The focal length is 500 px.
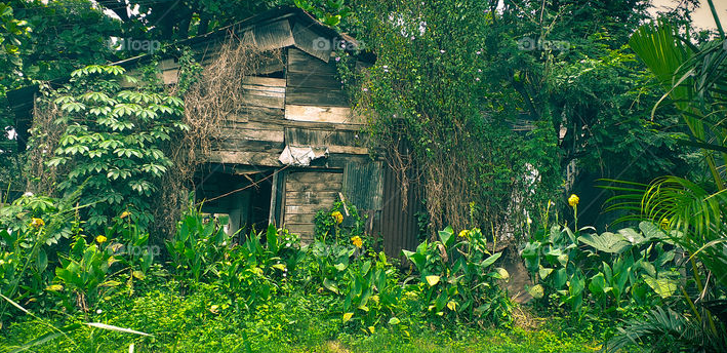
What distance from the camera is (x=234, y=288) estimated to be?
6.72m

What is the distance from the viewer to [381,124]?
31.6 feet

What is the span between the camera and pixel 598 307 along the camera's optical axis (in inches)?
273

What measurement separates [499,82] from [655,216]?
795 cm

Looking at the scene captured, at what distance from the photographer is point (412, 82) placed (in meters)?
9.33

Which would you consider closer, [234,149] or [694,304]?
[694,304]

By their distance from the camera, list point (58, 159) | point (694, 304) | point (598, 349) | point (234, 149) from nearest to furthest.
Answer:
point (694, 304) → point (598, 349) → point (58, 159) → point (234, 149)

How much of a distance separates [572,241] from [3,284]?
7.50 metres

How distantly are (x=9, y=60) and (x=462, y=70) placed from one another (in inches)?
358

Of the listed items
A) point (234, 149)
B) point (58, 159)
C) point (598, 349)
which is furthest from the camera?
point (234, 149)

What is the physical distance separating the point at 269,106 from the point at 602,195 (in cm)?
885

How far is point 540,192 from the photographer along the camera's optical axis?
30.8ft

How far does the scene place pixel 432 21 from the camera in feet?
30.4

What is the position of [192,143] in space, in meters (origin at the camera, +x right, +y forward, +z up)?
(-3.16, 8.93, 0.61)

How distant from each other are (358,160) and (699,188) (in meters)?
7.05

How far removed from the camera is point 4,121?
54.1ft

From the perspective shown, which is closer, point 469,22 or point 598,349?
point 598,349

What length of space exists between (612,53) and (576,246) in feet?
16.1

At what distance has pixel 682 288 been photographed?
10.9 feet

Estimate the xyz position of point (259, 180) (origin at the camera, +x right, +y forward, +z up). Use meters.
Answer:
(-2.04, 9.58, -0.07)

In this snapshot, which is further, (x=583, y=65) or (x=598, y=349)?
(x=583, y=65)

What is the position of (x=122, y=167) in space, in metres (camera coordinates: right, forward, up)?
(-4.16, 8.24, 0.15)

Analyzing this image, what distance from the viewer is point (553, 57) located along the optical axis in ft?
34.4
